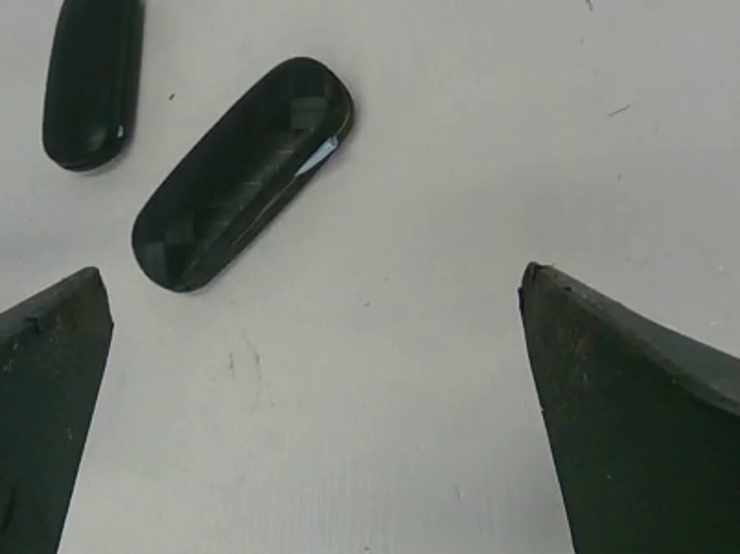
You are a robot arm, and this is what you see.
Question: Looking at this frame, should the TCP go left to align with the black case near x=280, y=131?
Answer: yes

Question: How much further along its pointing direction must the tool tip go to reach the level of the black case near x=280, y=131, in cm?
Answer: 20.9 centimetres

